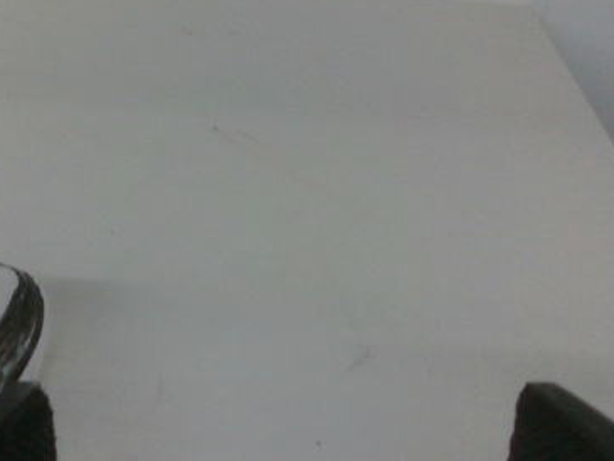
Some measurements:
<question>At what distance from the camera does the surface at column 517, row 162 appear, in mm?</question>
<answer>Looks like 438 mm.</answer>
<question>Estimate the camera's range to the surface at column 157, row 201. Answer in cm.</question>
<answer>Maybe 37.5 cm.</answer>
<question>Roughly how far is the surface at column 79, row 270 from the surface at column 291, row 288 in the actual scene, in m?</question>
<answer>Best guess: 0.093 m.</answer>
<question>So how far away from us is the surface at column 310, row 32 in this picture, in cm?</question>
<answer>The camera is 56.1 cm from the surface at column 310, row 32.</answer>
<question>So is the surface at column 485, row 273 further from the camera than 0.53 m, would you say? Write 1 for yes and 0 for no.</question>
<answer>0</answer>
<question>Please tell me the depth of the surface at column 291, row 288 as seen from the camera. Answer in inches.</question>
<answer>Roughly 13.1 in.</answer>
